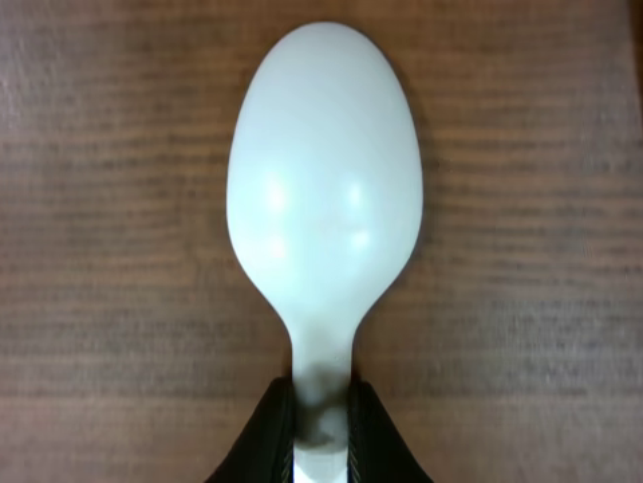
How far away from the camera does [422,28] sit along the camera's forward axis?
7.3 cm

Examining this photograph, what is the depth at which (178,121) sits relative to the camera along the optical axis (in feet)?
0.259

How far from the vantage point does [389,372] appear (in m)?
0.096

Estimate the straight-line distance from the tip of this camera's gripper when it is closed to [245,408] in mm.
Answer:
18

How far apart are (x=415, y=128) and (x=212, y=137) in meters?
0.037

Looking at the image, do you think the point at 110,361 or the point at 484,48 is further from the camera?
the point at 110,361

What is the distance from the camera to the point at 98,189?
3.29 inches

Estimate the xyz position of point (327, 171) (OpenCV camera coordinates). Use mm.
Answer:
(1, -12, 72)

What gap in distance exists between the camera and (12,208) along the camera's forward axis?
3.35 inches

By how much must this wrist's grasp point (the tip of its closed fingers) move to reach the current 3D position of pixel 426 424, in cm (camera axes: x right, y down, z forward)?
(2.5, 0.8, 0.6)

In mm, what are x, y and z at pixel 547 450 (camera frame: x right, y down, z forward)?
(54, 50, 103)

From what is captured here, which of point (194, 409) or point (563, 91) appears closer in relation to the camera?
point (563, 91)

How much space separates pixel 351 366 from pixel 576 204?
0.056m

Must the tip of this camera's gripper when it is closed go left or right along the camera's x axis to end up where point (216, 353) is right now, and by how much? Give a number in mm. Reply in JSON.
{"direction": "left", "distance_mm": 23}

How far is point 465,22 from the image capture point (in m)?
0.073

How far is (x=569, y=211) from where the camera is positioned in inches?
3.29

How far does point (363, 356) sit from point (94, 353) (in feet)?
0.196

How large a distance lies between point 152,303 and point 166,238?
0.61 inches

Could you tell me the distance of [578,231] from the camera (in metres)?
0.085

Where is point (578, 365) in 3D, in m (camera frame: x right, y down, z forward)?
(0.056, 0.027, 0.095)

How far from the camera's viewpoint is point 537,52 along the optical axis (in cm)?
7.4

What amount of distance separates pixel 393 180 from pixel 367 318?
0.032 m

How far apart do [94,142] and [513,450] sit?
114 mm
